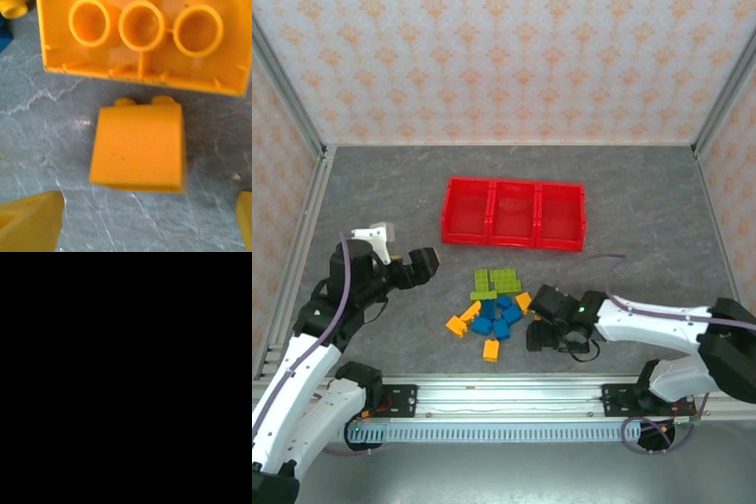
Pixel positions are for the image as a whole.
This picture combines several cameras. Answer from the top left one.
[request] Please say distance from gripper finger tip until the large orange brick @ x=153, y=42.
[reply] 2.7 inches.
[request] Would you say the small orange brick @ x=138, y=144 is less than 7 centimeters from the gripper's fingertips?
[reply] Yes.
